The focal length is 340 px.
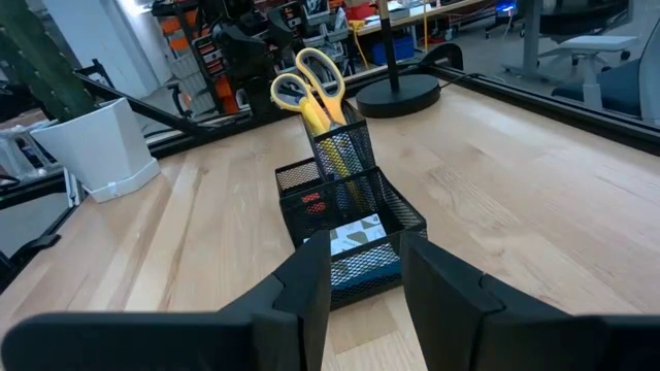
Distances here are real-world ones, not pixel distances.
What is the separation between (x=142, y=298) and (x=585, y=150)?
1.600ft

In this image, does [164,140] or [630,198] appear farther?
[164,140]

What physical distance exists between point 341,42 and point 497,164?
6.778 ft

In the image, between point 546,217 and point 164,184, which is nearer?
point 546,217

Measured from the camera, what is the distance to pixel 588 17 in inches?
95.46

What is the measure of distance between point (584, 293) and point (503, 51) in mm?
4013

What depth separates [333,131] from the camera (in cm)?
30.4

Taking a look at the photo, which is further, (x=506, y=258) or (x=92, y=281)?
(x=92, y=281)

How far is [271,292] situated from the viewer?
0.211 feet

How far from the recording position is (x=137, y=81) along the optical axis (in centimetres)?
489.2

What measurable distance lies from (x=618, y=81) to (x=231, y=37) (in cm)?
149.7

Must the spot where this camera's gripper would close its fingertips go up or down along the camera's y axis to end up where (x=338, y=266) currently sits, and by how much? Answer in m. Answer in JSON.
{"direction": "down", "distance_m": 0.044}

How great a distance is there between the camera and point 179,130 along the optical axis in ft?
2.21

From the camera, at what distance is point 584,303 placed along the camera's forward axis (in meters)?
0.22

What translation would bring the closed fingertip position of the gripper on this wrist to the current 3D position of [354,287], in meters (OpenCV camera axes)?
(0.007, 0.059, 0.150)

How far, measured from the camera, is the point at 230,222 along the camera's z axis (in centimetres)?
41.2

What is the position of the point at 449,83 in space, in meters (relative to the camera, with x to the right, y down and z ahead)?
(0.224, -0.197, 0.628)

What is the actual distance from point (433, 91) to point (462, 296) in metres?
0.55

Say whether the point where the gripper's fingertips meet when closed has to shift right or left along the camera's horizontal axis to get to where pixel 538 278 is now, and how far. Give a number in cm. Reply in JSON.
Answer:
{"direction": "right", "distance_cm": 14.2}

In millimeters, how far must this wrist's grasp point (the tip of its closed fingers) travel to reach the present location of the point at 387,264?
163

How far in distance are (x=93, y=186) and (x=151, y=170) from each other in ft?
0.30

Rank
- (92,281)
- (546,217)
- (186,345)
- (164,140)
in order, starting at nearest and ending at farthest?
(186,345), (546,217), (92,281), (164,140)

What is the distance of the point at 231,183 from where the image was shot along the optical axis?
50.5cm

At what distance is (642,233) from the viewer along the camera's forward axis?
250mm

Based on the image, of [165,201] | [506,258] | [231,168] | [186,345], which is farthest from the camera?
[231,168]

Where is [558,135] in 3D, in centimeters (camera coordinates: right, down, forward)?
(27.1, -6.2, 39.3)

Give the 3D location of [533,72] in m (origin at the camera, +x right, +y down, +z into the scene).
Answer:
(1.715, -0.975, 2.788)
